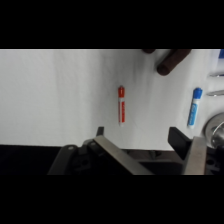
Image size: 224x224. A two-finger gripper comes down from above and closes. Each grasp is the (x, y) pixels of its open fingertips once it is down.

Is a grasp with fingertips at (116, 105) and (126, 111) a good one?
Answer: No

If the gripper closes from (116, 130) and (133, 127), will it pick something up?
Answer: No

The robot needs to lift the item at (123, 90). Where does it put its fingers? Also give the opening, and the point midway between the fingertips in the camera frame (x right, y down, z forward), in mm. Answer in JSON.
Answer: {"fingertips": [[113, 108], [130, 106]], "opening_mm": 52, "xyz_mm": [27, -18, 367]}

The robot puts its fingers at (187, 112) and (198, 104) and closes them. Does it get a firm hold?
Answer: No

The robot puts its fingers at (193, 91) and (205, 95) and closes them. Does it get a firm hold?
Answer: No

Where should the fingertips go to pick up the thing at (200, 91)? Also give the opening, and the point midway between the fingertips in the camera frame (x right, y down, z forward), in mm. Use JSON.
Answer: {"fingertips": [[187, 108], [198, 108]], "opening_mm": 35, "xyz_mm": [242, -14, 363]}

